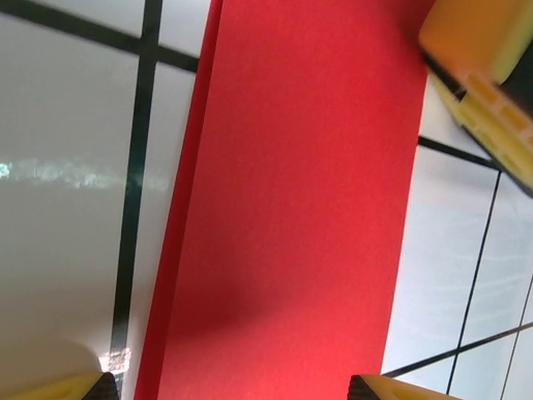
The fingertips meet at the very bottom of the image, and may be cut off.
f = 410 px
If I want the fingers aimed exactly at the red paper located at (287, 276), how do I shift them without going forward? 0.7 inches right / 0.3 inches up
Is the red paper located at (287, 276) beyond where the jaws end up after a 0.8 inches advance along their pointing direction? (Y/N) Y
